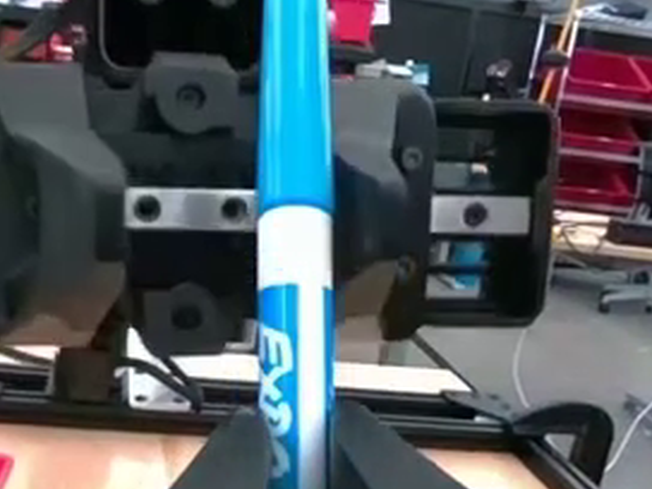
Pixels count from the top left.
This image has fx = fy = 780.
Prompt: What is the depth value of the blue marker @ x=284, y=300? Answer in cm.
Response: 10.4 centimeters

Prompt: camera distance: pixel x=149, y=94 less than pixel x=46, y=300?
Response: no

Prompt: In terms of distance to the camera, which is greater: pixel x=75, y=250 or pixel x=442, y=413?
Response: pixel x=442, y=413

